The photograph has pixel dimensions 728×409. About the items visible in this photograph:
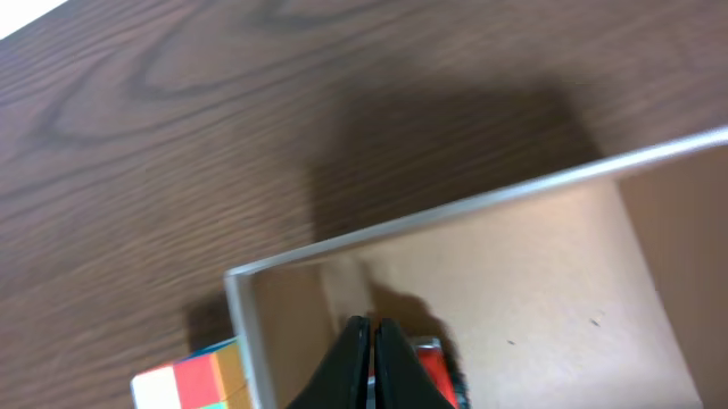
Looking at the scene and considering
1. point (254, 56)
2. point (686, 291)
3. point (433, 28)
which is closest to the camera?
point (686, 291)

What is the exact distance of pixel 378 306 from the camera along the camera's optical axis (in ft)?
0.732

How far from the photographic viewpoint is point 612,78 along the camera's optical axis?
213 mm

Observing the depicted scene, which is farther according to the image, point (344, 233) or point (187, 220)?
point (187, 220)

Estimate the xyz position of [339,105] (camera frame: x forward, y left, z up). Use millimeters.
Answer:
(243, 18, 66)

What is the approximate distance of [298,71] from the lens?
25.2 cm

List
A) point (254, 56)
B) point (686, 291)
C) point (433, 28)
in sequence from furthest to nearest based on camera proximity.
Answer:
point (254, 56), point (433, 28), point (686, 291)

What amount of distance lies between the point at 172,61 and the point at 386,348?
28.2cm

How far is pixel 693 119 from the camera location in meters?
0.203

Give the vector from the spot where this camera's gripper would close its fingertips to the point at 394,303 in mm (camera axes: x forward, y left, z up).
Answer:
(126, -17, -25)

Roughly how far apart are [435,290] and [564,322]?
7.2cm

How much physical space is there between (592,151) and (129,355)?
0.325m

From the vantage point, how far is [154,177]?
0.864 feet

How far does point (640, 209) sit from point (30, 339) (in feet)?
1.360

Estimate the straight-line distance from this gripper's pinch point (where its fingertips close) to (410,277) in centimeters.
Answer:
13.0

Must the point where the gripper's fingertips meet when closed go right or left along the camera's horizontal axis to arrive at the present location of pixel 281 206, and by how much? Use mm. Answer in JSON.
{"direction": "left", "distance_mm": 55}

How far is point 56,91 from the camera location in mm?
289

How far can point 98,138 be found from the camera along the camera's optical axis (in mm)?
276

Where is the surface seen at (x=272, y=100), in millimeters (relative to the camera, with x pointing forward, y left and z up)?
(253, 65, 72)

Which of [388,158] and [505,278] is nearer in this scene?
[505,278]

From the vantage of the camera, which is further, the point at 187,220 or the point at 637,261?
the point at 187,220

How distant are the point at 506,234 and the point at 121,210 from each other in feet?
0.868

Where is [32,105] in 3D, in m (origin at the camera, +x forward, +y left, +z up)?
(0.292, 0.267, 0.080)

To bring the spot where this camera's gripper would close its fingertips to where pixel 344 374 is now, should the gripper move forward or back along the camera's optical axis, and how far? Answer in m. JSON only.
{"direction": "back", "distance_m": 0.029}

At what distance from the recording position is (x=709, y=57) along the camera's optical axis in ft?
0.673

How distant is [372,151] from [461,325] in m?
0.118

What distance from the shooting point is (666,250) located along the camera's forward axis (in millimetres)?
198
